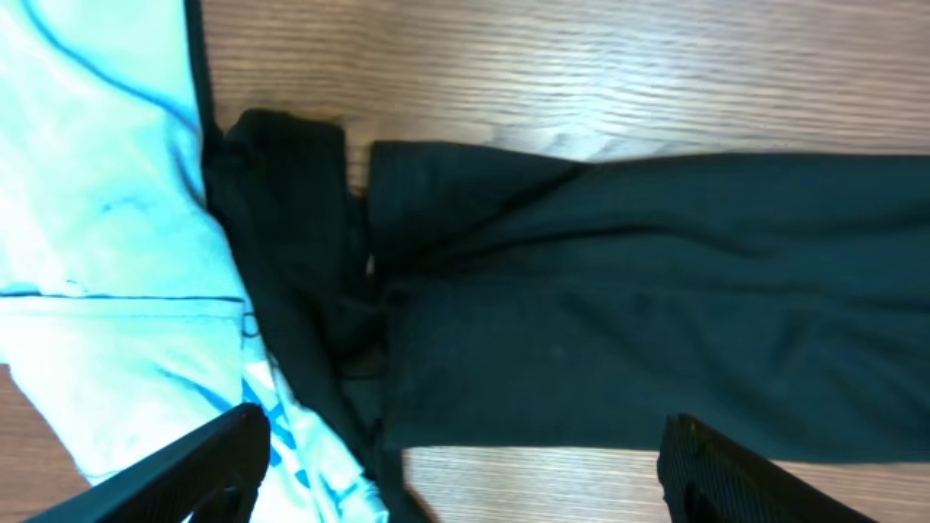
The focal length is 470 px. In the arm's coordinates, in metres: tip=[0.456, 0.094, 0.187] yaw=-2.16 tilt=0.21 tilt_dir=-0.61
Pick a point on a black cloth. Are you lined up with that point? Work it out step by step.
Black cloth: at (592, 298)
Going straight down, the gripper lands at: (465, 240)
Gap right in the image ~ 0.078 m
Gap up in the image ~ -0.036 m
Image right, in the arm's axes = (cos(yaw), sin(yaw)) = (cos(-2.16), sin(-2.16)) = (-0.556, -0.831)
Image up, in the arm's axes = (-sin(yaw), cos(yaw)) = (0.831, -0.556)
Move = gap right * image right + gap up * image up = 0.078 * (-0.556, -0.831) + (-0.036) * (0.831, -0.556) = (-0.073, -0.045) m
Goal = tip + move = (0.456, 0.094) + (-0.073, -0.045) = (0.383, 0.049) m
Length of the move = sqrt((-0.073)**2 + (-0.045)**2) = 0.086 m
Lined up (within 0.02 m)? 0.086 >= 0.02, so no
